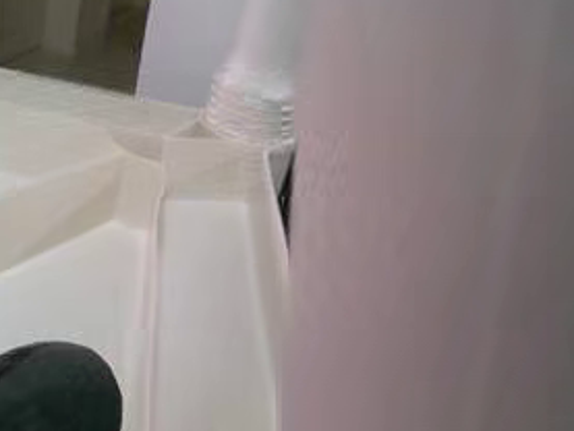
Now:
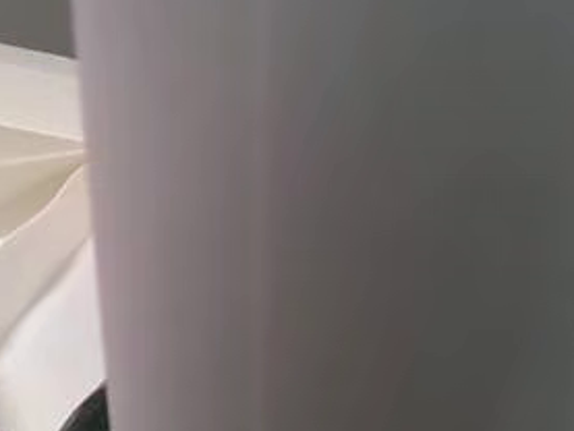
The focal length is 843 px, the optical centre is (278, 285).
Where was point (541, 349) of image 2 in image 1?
out of view
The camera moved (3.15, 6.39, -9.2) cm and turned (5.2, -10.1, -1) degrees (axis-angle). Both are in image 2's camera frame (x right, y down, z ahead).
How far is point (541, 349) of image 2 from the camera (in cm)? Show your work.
In image 1: out of view, so can't triangulate
Depth ≈ 4.8 cm
